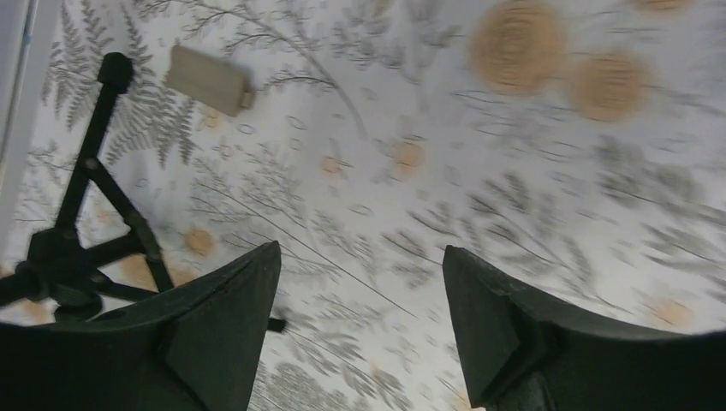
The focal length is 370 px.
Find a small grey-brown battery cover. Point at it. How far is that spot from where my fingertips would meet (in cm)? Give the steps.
Where the fingertips would meet: pixel (359, 255), depth ≈ 14.9 cm
Small grey-brown battery cover: pixel (203, 77), depth ≈ 20.7 cm
Ahead = object depth - fingertip depth = 20.7 - 14.9 = 5.8 cm
Right of the fingertips ≈ -8.9 cm
Down from the fingertips ≈ -9.3 cm
Distance = √(ahead² + right² + down²) = √(5.8² + (-8.9)² + (-9.3)²) = 14.1 cm
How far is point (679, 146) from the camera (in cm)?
14.8
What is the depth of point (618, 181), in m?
0.158
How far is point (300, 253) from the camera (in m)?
0.216
